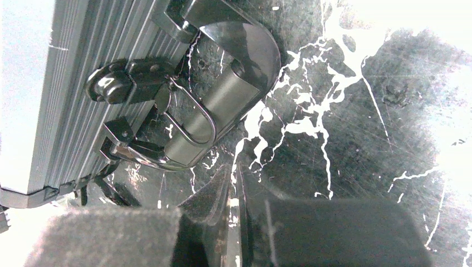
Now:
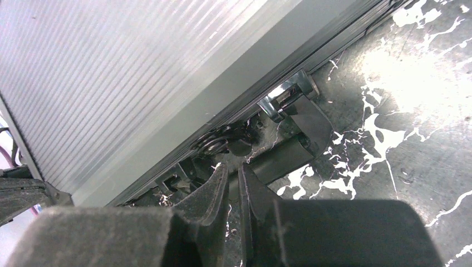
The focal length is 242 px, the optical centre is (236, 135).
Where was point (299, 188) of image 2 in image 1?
[259, 139]
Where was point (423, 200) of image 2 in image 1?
[427, 130]
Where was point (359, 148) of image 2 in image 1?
[323, 68]
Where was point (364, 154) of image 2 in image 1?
[332, 75]
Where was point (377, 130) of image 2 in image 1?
[344, 35]
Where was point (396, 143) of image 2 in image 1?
[374, 48]
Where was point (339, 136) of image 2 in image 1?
[295, 56]
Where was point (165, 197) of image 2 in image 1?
[134, 171]
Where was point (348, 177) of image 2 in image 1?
[315, 113]
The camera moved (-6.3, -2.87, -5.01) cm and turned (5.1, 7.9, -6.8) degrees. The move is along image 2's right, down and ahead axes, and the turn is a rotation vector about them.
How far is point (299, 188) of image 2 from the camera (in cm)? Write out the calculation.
Same point in image 1: (259, 139)
Lens distortion: small
Without the rotation = (259, 139) rotated by (-5.1, -7.9, 6.8) degrees = (224, 161)
Parallax in x = 224 − 299 = -75 px
Pixels from centre = 224 − 236 = -12 px
Depth = (focal length × move right − pixels from centre × move ahead) ÷ parallax = (242 × (-6.3) − (-12) × (-5.01)) ÷ (-75) = (-1524.6 − 60.12) ÷ (-75) = -1584.72 ÷ (-75) = 21.1 cm
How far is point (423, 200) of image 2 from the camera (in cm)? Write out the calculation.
Same point in image 1: (427, 130)
Lens distortion: small
Without the rotation = (427, 130) rotated by (-5.1, -7.9, 6.8) degrees = (377, 170)
Parallax in x = 377 − 423 = -46 px
Pixels from centre = 377 − 236 = 141 px
Depth = (focal length × move right − pixels from centre × move ahead) ÷ parallax = (242 × (-6.3) − 141 × (-5.01)) ÷ (-46) = (-1524.6 − (-706.41)) ÷ (-46) = -818.19 ÷ (-46) = 17.8 cm
